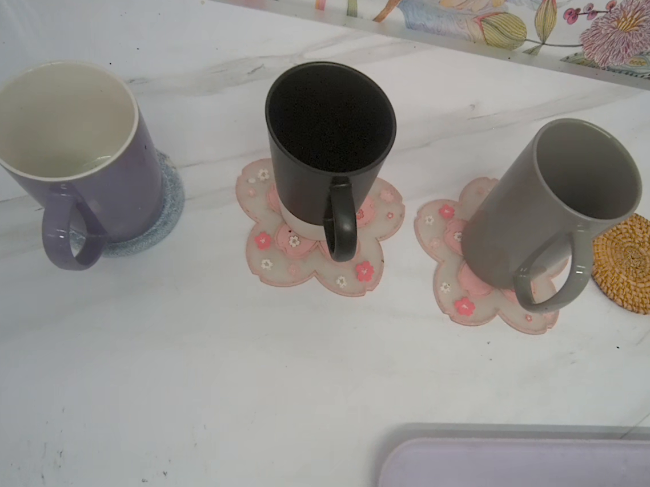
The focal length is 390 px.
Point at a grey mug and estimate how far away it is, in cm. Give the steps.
Location: (544, 227)
Opposite edges: (502, 176), (592, 240)
Size in pixels = √((592 - 502)² + (240 - 176)²) = 110 px
Actual size ≈ 7.4 cm
Depth = focal length · actual size / size in pixels = 390 · 7.4 / 110 = 26.2 cm
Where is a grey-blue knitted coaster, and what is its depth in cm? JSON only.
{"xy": [163, 227], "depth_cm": 31.8}
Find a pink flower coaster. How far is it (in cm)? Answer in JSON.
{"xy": [288, 258], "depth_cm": 32.8}
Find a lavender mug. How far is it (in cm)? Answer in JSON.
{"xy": [48, 127], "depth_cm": 26.8}
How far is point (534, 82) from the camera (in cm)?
44.8
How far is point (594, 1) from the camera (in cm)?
43.8
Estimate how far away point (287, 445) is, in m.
0.28
